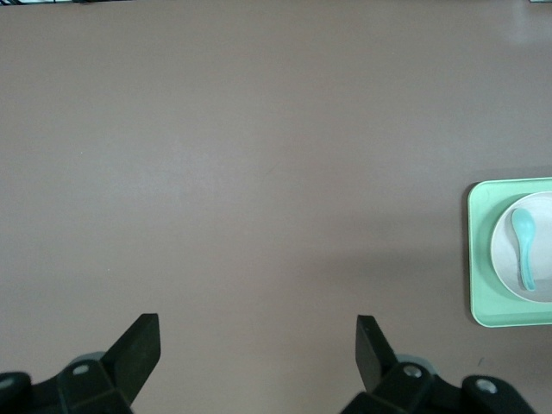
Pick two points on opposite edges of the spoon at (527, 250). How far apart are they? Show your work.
Physical size: about 14.4 cm
Opposite edges: (521, 209), (534, 289)
Size in the image = sqrt((534 - 521)^2 + (289 - 209)^2) = 81 px
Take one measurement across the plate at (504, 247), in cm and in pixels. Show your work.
Physical size: about 17.4 cm
Opposite edges: (521, 198), (521, 297)
Size in the image = 297 - 198 = 99 px
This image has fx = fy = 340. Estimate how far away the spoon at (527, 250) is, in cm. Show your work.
Depth = focal length * physical size / size in the image = 340 * 14.4 / 81 = 60.4 cm
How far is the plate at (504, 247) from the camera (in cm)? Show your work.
Depth = focal length * physical size / size in the image = 340 * 17.4 / 99 = 59.8 cm
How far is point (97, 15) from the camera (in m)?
0.58
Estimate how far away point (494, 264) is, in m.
0.58
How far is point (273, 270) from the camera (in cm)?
59.5
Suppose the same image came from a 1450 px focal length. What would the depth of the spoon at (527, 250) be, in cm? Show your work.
Depth = focal length * physical size / size in the image = 1450 * 14.4 / 81 = 257.8 cm
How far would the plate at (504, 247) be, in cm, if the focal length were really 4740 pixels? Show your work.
Depth = focal length * physical size / size in the image = 4740 * 17.4 / 99 = 833.1 cm
